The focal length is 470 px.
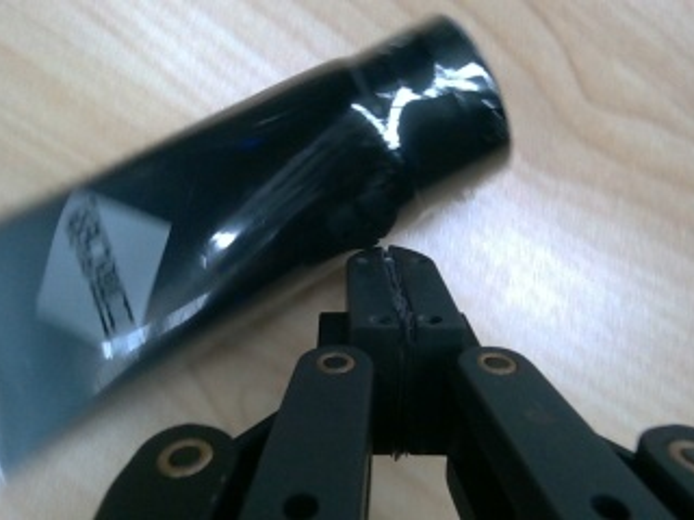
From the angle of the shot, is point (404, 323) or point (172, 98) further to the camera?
point (172, 98)

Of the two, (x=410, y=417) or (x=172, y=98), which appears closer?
(x=410, y=417)

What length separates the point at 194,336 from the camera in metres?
0.104

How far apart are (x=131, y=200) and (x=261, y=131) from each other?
0.102 ft

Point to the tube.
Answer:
(213, 269)

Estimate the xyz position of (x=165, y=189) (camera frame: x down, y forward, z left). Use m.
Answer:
(-0.015, 0.099, 0.038)

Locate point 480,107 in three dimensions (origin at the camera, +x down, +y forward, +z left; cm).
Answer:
(-3.4, 10.5, -3.0)

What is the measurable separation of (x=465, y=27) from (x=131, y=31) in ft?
0.302

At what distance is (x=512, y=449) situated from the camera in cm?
5.4

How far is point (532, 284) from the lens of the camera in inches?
5.00

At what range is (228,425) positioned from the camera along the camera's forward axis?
0.122 meters

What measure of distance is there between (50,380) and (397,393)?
2.83 inches

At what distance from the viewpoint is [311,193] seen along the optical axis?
10.3 centimetres

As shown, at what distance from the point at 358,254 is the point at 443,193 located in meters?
0.023

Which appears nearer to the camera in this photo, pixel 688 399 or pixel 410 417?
pixel 410 417

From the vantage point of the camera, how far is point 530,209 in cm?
12.8

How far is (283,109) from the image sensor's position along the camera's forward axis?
0.096 meters

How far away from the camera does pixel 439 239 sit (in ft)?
0.416
